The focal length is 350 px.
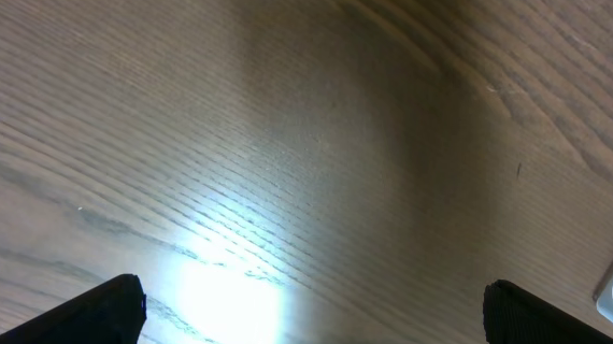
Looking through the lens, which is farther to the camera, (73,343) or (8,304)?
(8,304)

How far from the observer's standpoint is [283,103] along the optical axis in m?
0.229

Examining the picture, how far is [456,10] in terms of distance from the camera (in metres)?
0.226

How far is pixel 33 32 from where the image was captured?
21.0 centimetres

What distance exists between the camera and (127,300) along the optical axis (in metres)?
0.089

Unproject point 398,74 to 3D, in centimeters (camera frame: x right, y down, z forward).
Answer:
(6.1, -6.5, 23.1)

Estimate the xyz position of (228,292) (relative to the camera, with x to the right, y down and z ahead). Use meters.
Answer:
(-0.055, 0.086, 0.249)

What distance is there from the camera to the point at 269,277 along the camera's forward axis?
24.9 centimetres

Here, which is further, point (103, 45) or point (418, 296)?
point (418, 296)

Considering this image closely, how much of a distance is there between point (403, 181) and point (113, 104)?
19.7 cm

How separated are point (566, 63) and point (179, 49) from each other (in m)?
0.262

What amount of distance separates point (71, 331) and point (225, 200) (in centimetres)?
16.7

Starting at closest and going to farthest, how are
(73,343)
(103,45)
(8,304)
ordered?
1. (73,343)
2. (103,45)
3. (8,304)

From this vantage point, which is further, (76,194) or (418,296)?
(418,296)

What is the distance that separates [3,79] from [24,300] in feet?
0.477

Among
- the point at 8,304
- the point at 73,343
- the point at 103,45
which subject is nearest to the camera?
the point at 73,343

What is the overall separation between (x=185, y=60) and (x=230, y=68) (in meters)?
0.028

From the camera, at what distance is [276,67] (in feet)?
0.735

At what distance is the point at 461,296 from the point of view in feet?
0.865

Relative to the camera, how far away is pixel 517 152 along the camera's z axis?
0.246 m

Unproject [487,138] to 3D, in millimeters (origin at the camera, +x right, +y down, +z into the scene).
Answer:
(128, -24, 243)

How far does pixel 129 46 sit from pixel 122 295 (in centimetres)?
17.9

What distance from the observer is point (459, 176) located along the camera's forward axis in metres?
0.246
